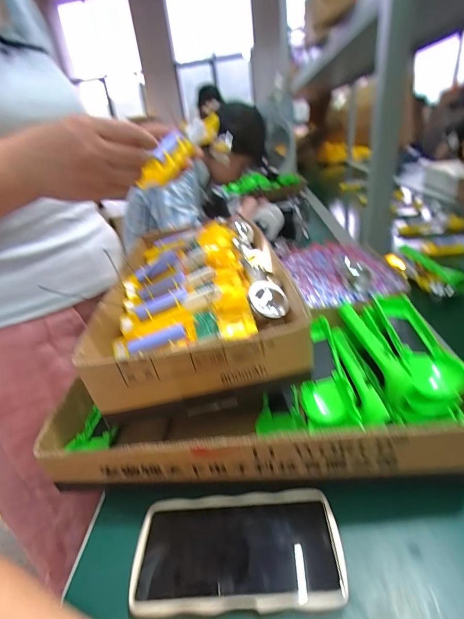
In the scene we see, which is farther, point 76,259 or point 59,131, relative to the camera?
point 76,259

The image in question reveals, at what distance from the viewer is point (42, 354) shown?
386 millimetres

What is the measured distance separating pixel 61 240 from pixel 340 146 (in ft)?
7.81

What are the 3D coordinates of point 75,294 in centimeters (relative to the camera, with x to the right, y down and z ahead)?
(-19.5, -1.8, 40.2)

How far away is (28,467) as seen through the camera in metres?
0.39

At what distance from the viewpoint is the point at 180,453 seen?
28.4cm

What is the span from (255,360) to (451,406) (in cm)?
17.6

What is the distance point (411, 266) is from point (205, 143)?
0.47 metres

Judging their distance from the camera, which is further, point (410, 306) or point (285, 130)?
point (285, 130)

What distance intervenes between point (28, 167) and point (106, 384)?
0.20 metres

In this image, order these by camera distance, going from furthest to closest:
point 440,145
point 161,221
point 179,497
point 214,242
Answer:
point 440,145 → point 161,221 → point 214,242 → point 179,497

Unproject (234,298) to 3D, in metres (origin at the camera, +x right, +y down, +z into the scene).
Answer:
(0.003, -0.012, 0.364)

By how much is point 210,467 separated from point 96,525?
5.18 inches

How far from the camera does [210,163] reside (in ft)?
3.12

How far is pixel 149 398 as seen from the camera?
0.972 feet

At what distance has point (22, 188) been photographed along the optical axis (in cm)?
27.8

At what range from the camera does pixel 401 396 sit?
285mm

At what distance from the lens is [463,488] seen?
0.29 meters

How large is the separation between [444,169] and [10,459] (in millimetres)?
1575

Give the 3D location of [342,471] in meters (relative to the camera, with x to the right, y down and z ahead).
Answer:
(0.100, 0.146, 0.292)

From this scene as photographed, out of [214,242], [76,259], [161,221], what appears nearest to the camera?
[76,259]

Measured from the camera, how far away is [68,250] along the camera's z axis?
0.40 meters

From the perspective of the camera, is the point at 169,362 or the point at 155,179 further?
the point at 155,179
